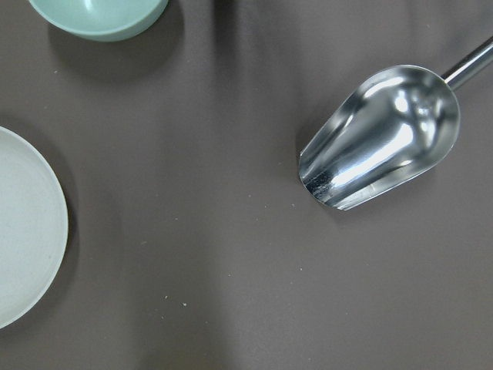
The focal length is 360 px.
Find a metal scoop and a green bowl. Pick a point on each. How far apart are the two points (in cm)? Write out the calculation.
Metal scoop: at (394, 127), depth ≈ 32.9 cm
Green bowl: at (93, 19), depth ≈ 34.8 cm
Gap in the image plane ≈ 30.7 cm
Depth gap = 34.8 − 32.9 = 1.9 cm
Distance = √(gap in the image plane² + depth gap²) = √(30.7² + 1.9²) = 30.8 cm
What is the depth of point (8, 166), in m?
0.349
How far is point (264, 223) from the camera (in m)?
0.350
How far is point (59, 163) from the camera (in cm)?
35.2
